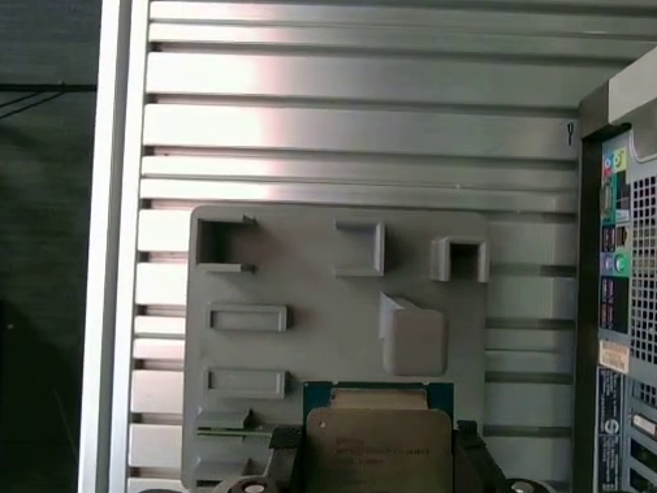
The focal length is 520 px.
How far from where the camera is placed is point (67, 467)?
1239 millimetres

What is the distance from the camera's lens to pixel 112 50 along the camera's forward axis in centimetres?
39.3

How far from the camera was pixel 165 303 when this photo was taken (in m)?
0.391

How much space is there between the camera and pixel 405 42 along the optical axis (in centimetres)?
38.8

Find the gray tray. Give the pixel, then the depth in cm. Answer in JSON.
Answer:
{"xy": [323, 264], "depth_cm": 37.8}

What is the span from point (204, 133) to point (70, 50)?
3.733 feet

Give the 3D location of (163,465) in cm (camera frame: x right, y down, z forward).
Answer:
(-12.2, 16.1, 38.4)

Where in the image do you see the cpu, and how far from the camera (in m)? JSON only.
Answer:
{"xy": [375, 468], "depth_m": 0.149}

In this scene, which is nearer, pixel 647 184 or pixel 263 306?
pixel 647 184

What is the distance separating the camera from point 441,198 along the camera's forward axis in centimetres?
38.2

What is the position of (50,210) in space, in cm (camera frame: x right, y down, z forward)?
(-67.9, -8.9, 127.5)

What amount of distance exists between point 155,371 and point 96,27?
1201 millimetres

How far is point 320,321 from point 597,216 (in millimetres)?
212

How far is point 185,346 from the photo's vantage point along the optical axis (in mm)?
379

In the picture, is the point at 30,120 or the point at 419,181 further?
the point at 30,120

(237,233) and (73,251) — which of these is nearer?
(237,233)

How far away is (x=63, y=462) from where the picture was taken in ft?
4.067

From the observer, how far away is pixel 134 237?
39.0 cm

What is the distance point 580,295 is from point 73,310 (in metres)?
1.202
